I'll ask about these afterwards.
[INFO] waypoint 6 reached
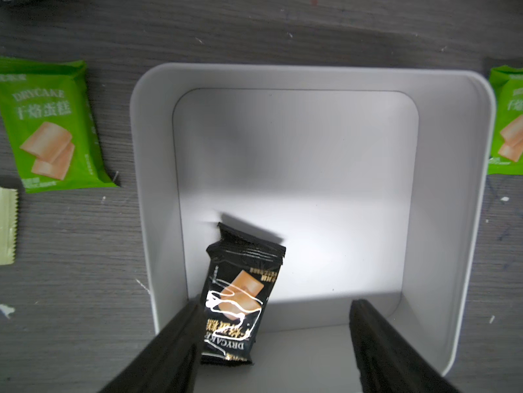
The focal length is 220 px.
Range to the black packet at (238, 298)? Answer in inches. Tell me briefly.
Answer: Maybe 5.7 in.
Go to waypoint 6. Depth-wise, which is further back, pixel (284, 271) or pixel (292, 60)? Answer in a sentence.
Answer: I'd go with pixel (284, 271).
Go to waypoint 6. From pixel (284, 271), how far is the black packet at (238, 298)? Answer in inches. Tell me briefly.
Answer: Somewhere around 1.9 in.
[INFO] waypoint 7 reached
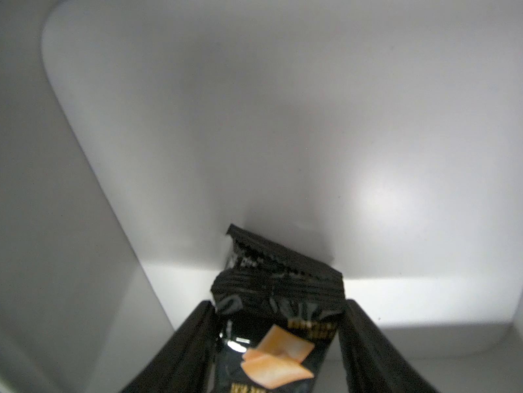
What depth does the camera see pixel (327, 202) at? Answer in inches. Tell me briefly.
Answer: Estimated at 3.6 in.
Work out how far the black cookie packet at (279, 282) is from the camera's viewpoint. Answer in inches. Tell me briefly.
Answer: 3.3 in, roughly.
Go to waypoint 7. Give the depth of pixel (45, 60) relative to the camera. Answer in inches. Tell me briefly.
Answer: 3.2 in.
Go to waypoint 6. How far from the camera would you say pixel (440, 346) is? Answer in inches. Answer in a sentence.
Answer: That's 5.7 in.
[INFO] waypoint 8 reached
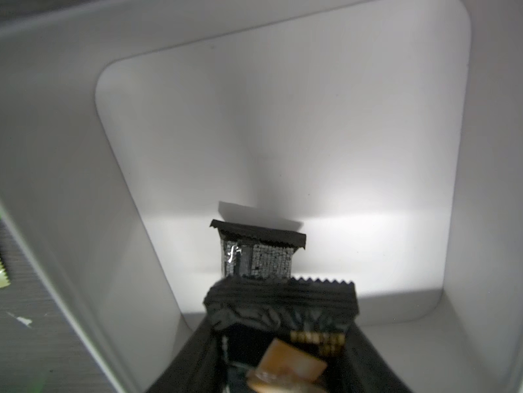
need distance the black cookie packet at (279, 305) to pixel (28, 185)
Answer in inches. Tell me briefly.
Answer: roughly 3.8 in
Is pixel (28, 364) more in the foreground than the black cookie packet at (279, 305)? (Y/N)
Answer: N
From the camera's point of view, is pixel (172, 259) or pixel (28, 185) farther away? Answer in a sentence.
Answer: Pixel (172, 259) lies farther out.
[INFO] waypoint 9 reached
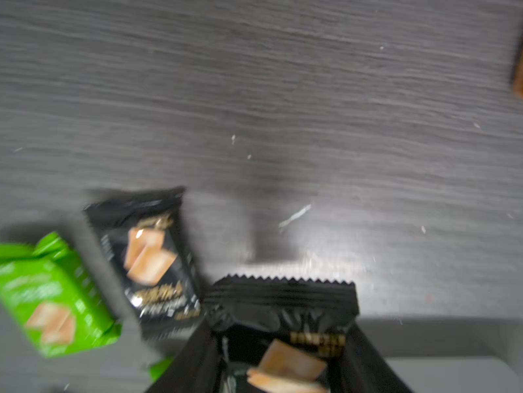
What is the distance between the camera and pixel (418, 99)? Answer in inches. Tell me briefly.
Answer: About 4.4 in from the camera.
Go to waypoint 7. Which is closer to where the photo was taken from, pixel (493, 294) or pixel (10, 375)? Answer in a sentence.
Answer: Pixel (10, 375) is nearer.
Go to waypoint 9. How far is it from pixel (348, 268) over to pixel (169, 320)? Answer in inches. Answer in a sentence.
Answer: I get 4.7 in.
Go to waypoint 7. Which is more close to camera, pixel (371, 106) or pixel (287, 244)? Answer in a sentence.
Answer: Pretty sure it's pixel (371, 106).
